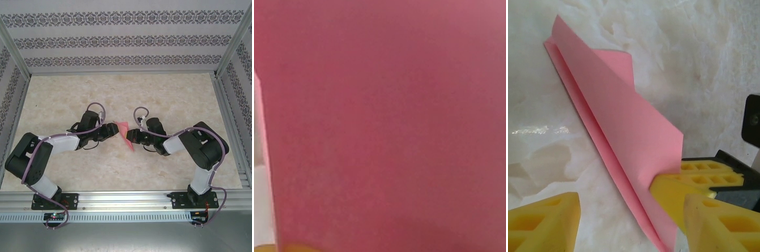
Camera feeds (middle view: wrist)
Query: How far away from the viewer does the spot at pixel x=334, y=126 sit?
Result: roughly 132 mm
Query: How far away from the viewer does the paper at x=412, y=59 sit?
Result: roughly 122 mm
Query: How far away from the viewer does the spot at pixel x=468, y=145 sit?
Result: roughly 112 mm
